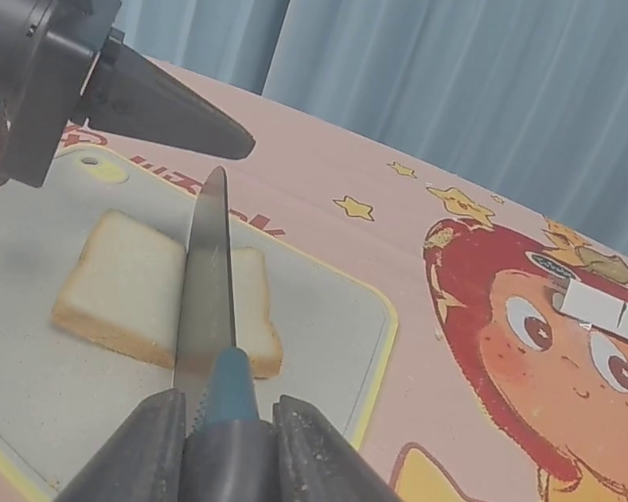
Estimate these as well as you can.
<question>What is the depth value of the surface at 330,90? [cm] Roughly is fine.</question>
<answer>Estimated at 100 cm.</answer>
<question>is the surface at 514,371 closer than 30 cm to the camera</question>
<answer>yes</answer>
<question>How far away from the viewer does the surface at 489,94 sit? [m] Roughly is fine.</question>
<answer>Close to 0.95 m.</answer>
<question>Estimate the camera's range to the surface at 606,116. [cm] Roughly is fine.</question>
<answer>Maybe 87 cm.</answer>
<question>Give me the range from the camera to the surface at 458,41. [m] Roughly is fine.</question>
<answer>The depth is 0.89 m.</answer>
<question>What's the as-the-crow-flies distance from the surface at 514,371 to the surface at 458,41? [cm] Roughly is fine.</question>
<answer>That's roughly 87 cm.</answer>
